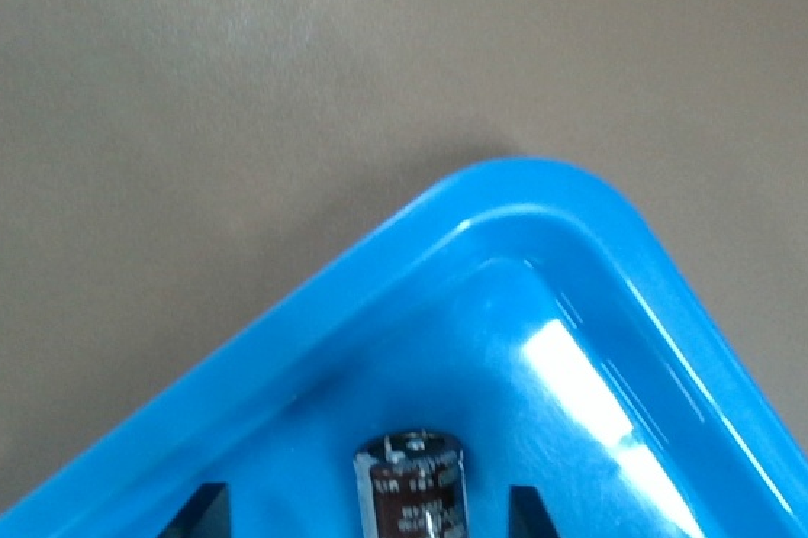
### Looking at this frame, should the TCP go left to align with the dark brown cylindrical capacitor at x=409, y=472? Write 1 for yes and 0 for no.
0

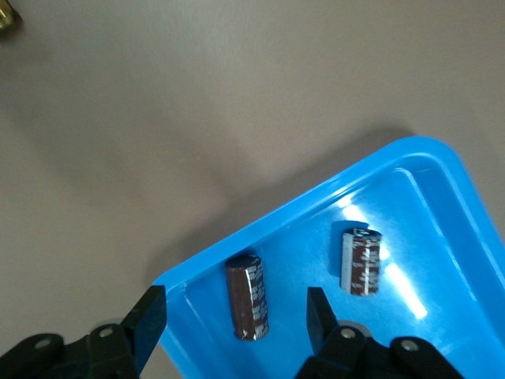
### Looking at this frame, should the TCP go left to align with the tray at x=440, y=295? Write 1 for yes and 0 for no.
0

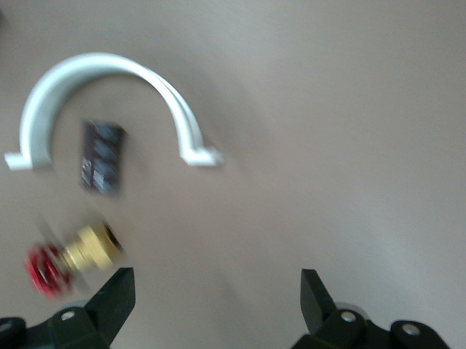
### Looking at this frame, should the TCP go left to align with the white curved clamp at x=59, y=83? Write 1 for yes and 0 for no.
1

